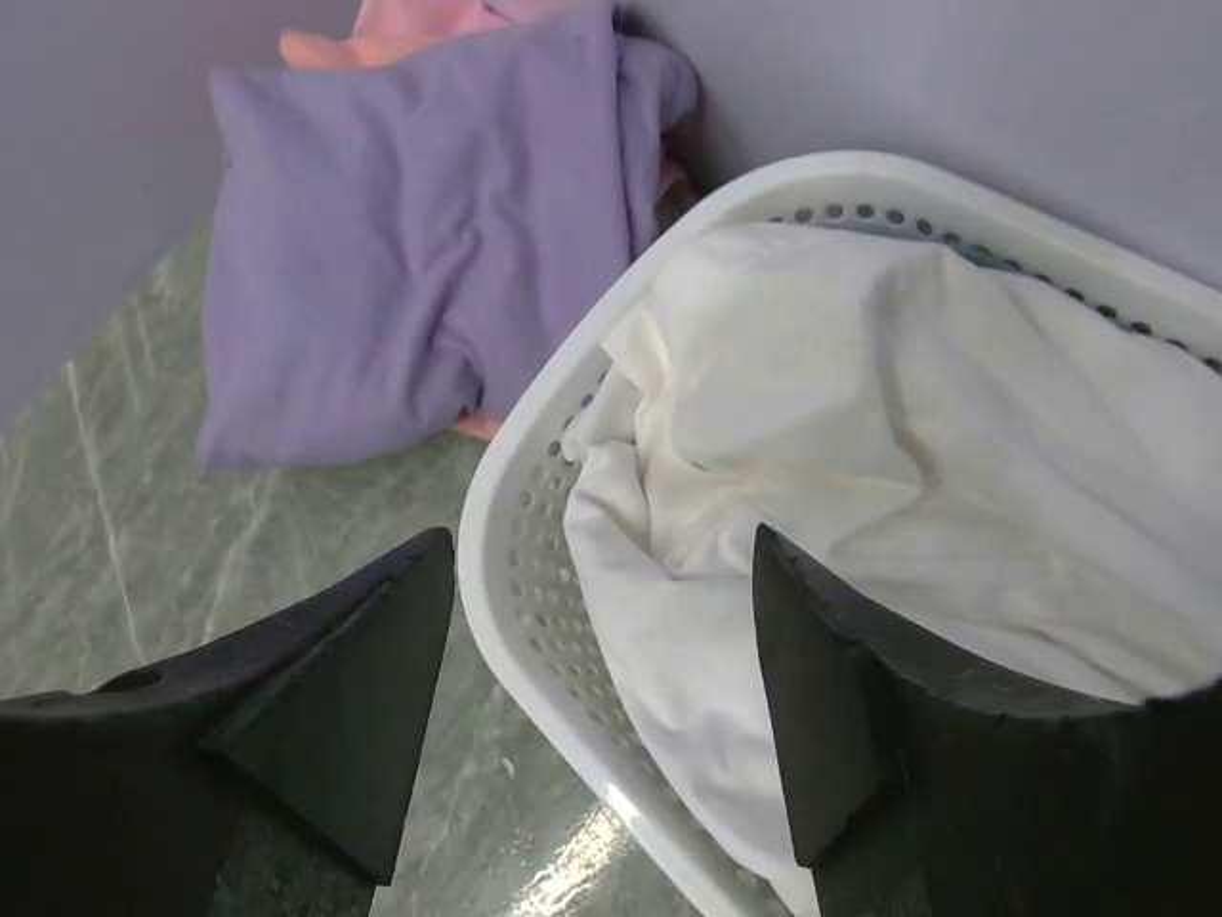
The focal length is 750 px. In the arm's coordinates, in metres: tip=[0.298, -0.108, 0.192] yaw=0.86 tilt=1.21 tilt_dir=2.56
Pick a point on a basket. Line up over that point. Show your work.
Basket: pixel (527, 616)
Spot straight below the gripper: (706, 603)
Gap right in the image ~ -0.072 m
Gap up in the image ~ 0.000 m
Image right, in the arm's axes = (cos(yaw), sin(yaw)) = (cos(0.86), sin(0.86)) = (0.652, 0.758)
Image up, in the arm's axes = (-sin(yaw), cos(yaw)) = (-0.758, 0.652)
Move = gap right * image right + gap up * image up = -0.072 * (0.652, 0.758) + 0.000 * (-0.758, 0.652) = (-0.047, -0.055) m
Target = tip + move = (0.298, -0.108) + (-0.047, -0.055) = (0.251, -0.163) m
Length of the move = sqrt((-0.047)**2 + (-0.055)**2) = 0.072 m
Lined up to begin with (within 0.02 m)? 0.072 >= 0.02, so no
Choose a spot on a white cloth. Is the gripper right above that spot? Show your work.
White cloth: pixel (999, 459)
Spot straight below the gripper: (706, 603)
Gap right in the image ~ 0.091 m
Gap up in the image ~ 0.043 m
Image right, in the arm's axes = (cos(yaw), sin(yaw)) = (cos(0.86), sin(0.86)) = (0.652, 0.758)
Image up, in the arm's axes = (-sin(yaw), cos(yaw)) = (-0.758, 0.652)
Move = gap right * image right + gap up * image up = 0.091 * (0.652, 0.758) + 0.043 * (-0.758, 0.652) = (0.027, 0.097) m
Target = tip + move = (0.298, -0.108) + (0.027, 0.097) = (0.325, -0.011) m
Length of the move = sqrt(0.027**2 + 0.097**2) = 0.101 m
Lined up (within 0.02 m)? 0.101 >= 0.02, so no
